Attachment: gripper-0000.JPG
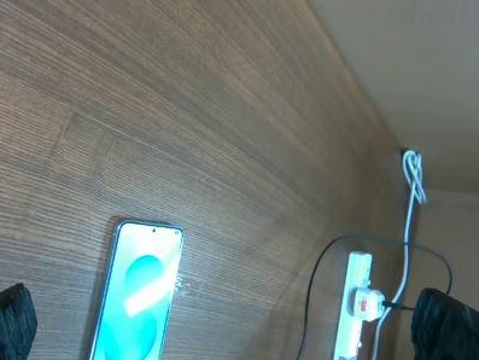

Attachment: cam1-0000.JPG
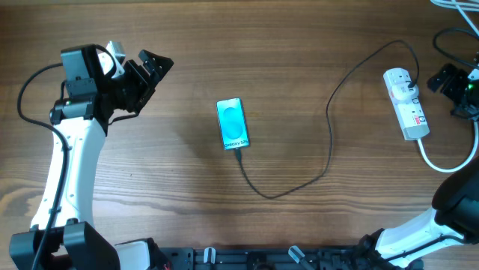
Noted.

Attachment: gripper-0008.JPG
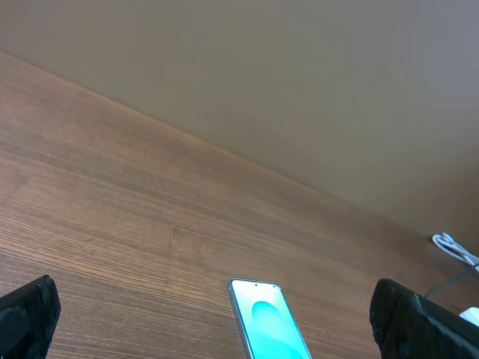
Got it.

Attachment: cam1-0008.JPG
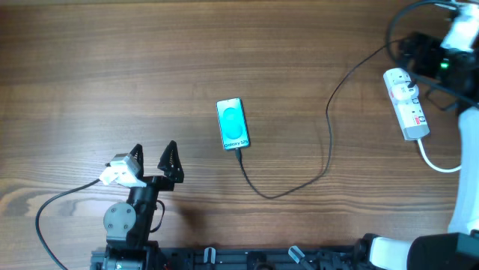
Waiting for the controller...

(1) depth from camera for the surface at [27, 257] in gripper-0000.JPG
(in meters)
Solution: Approximately 0.256 metres
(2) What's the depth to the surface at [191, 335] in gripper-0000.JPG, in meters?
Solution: Approximately 0.387 metres
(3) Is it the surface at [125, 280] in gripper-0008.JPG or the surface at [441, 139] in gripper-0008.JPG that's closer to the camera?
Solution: The surface at [125, 280] in gripper-0008.JPG
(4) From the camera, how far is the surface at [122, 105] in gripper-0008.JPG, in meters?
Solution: Approximately 0.570 metres
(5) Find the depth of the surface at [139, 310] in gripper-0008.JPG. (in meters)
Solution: Approximately 0.271 metres
